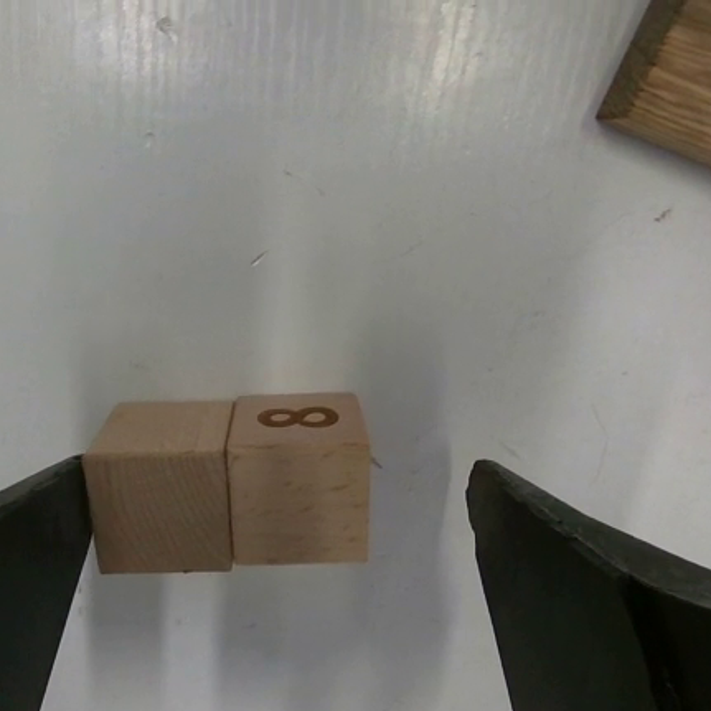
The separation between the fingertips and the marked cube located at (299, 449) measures 1.9 centimetres.
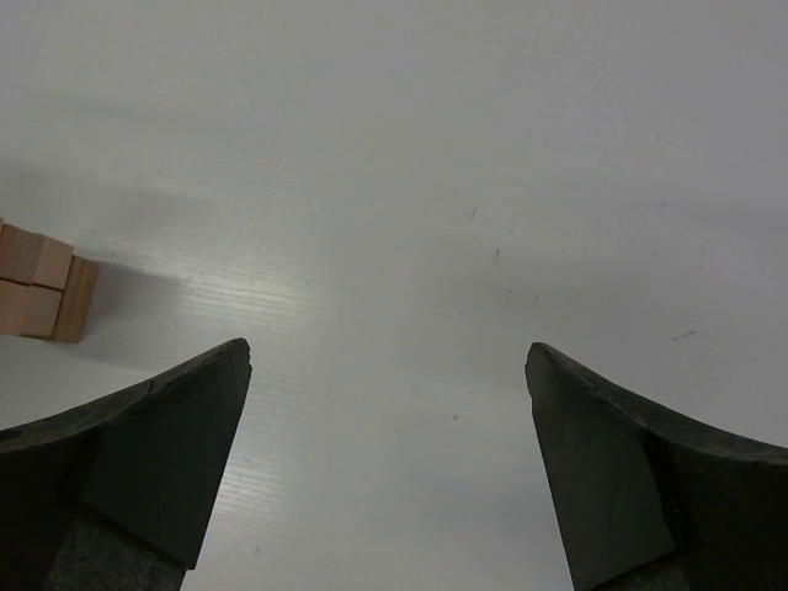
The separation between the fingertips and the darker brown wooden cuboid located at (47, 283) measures 27.0 centimetres.
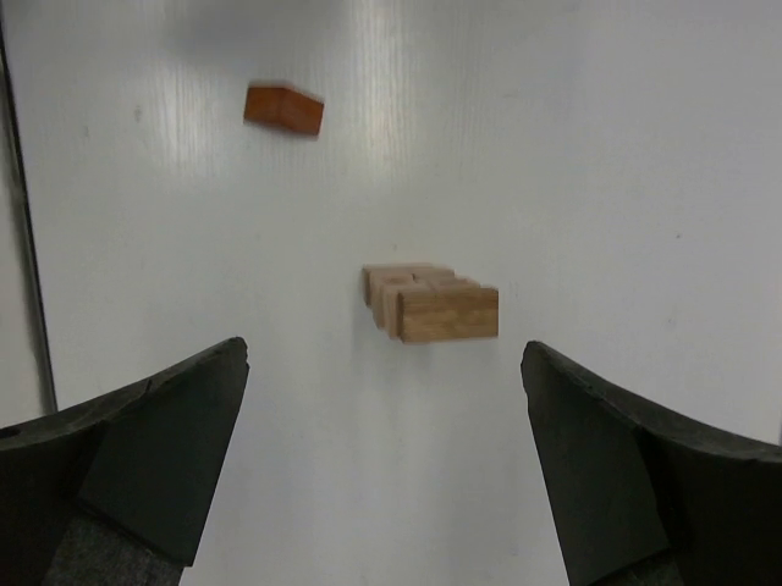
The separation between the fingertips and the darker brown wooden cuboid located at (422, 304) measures 13.7 centimetres.
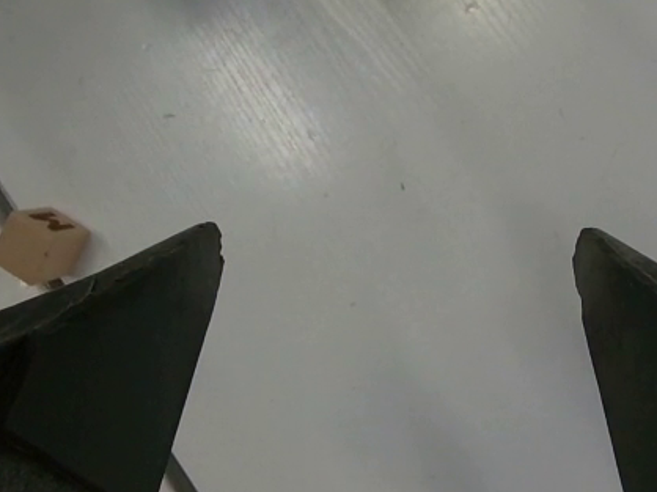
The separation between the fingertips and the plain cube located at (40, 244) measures 26.4 centimetres.
